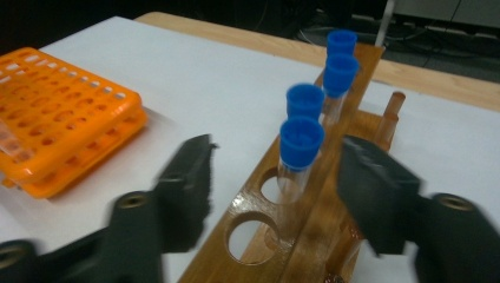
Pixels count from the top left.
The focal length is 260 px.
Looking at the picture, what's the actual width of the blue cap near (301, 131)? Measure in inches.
0.6 in
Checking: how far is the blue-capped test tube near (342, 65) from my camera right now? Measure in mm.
131 mm
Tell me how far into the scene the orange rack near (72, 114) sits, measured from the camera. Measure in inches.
9.6 in
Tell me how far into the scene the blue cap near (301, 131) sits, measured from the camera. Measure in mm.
99 mm
